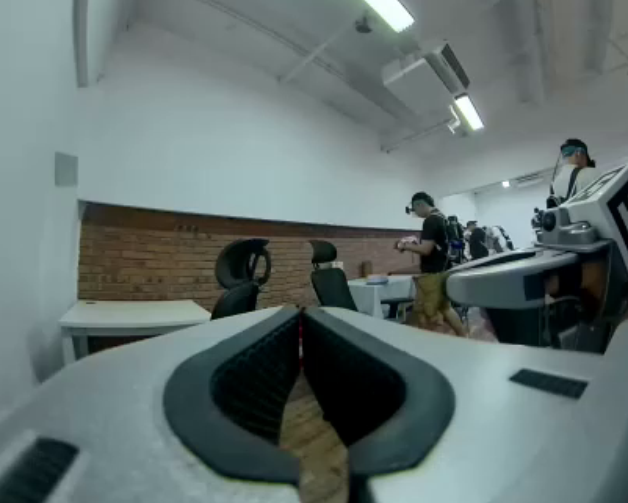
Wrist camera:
**Estimate the real-world distance between the surface at [373, 118] and the surface at [395, 74]. Report lengths in m.**
~1.37 m

**The surface at [180, 91] closer than 0.63 m to the lens?**
No

**Which sits in front relative to the camera, the surface at [373, 118] or the surface at [234, 104]?**
The surface at [234, 104]

**Which one is less deep in the scene, the surface at [107, 108] or the surface at [249, 279]?**
The surface at [249, 279]

**Distance, the surface at [370, 132] to the surface at [249, 279]? Report lengths in m.**
~3.74 m

**Is the surface at [395, 74] nearer to the point the photo was taken from than the surface at [370, 132]?**
Yes

**Give an estimate of the distance between the surface at [107, 108] and the surface at [234, 104]. Report lengths in m.**
~1.17 m

